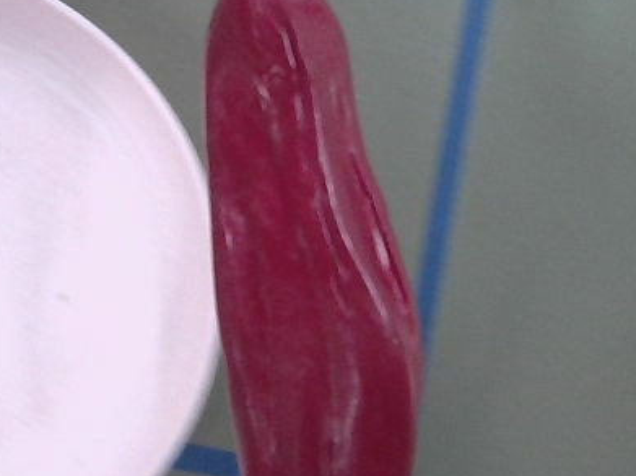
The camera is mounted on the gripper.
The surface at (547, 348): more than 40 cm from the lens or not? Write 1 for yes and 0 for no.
0
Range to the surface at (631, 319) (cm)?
approx. 33.2 cm
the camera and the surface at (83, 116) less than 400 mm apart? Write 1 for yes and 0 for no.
1
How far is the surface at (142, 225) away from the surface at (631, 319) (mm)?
approx. 208 mm
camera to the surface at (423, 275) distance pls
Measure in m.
approx. 0.307 m
